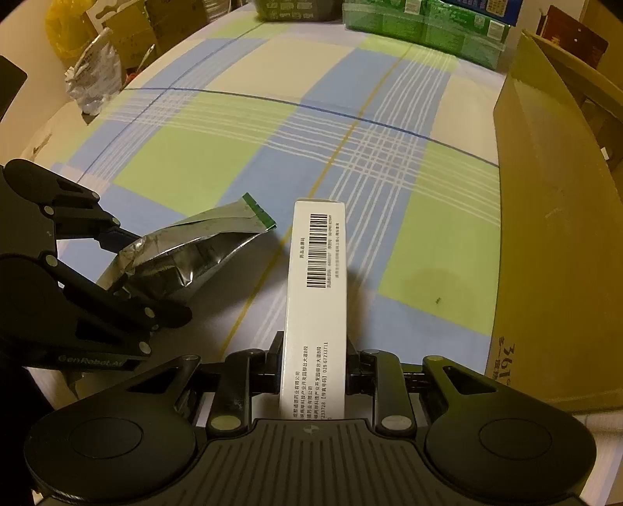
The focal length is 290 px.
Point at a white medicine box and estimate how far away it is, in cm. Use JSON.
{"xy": [315, 295], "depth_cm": 10.3}
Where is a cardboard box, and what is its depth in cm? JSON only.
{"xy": [552, 241], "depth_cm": 11.6}
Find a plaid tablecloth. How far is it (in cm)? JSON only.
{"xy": [218, 164], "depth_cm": 25.1}
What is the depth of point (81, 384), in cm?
17.0
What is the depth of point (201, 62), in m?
0.346
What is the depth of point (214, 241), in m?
0.148
